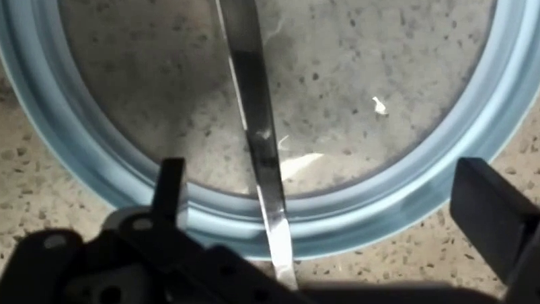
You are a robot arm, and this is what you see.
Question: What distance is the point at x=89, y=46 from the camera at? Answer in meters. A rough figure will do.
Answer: 0.16m

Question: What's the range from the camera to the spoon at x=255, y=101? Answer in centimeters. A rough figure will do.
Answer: 17cm

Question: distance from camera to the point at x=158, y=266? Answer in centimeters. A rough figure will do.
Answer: 10cm

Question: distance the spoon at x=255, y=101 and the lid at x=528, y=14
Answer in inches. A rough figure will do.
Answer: 4in

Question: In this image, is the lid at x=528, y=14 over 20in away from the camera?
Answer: Nope

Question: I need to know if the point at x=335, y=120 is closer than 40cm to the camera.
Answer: Yep

